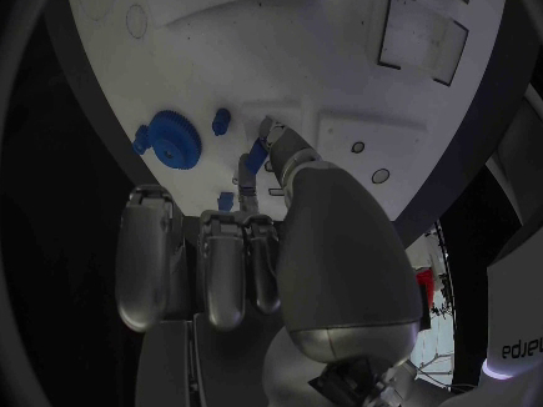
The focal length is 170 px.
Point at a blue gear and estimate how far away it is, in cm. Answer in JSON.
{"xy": [171, 137], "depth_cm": 14.0}
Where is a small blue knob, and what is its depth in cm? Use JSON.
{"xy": [221, 119], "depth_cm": 13.4}
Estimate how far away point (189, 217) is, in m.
0.30
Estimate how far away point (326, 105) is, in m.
0.13
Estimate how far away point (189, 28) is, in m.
0.09
